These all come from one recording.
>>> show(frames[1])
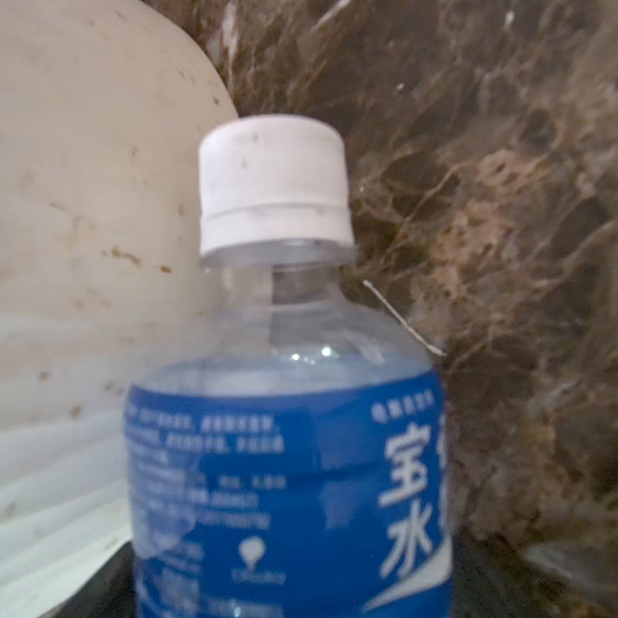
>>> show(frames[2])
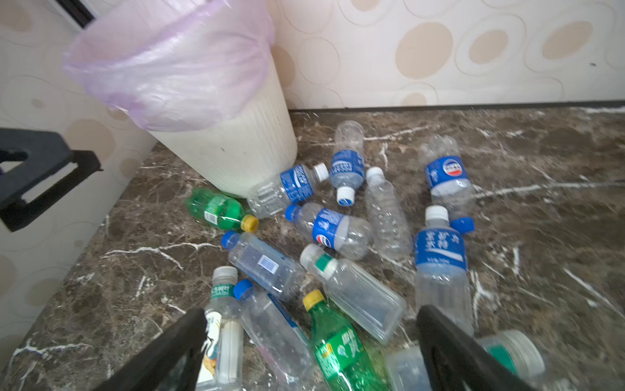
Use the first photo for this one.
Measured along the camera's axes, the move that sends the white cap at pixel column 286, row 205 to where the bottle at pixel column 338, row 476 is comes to 0.9 cm to the right, 4.5 cm down and 1.6 cm back.
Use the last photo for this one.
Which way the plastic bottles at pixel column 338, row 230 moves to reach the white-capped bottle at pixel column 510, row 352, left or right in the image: right.
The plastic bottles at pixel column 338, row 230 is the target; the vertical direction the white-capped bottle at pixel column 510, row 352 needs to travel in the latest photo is up.
